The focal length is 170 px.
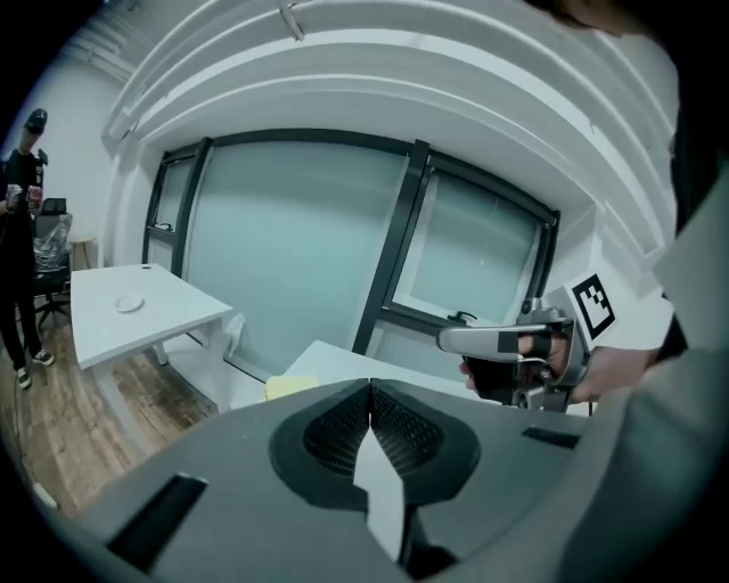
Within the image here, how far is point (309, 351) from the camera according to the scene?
1.907 ft

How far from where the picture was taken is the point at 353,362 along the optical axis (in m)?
0.598

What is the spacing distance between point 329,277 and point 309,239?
0.804ft

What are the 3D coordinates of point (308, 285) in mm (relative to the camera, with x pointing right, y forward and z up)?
(-337, 962, 42)

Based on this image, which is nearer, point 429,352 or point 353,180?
point 353,180

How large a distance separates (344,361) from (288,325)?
0.598m

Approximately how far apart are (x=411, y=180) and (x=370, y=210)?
0.837 ft

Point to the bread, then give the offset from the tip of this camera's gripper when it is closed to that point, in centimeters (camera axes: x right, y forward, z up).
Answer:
[293, 387], offset (-19.5, 27.8, -19.1)

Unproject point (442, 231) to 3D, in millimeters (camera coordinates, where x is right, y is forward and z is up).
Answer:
(396, 827, 318)

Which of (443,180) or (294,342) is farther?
(294,342)

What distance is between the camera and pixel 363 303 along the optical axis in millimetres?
937

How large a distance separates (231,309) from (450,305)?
3.548ft

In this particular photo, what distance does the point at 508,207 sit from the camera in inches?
29.26

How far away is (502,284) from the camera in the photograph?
828 mm

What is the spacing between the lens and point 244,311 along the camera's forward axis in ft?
3.458

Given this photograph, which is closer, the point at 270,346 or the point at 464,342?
the point at 464,342

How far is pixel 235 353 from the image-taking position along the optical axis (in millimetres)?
1136

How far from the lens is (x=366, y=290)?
3.035 feet
